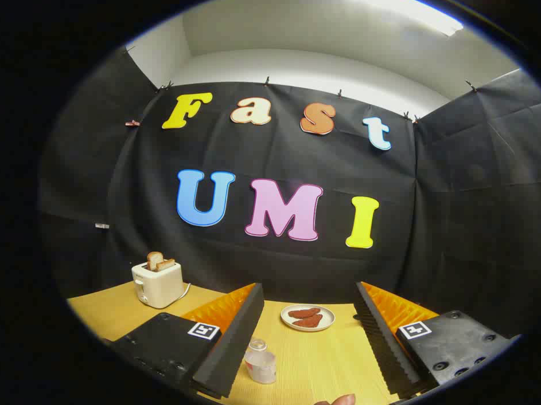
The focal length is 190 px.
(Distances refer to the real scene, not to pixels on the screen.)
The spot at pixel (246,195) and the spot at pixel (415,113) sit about 153cm from each other.
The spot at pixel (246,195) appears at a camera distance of 88cm.
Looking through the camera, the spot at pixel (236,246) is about 84cm away.
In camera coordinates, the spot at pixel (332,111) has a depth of 96cm.
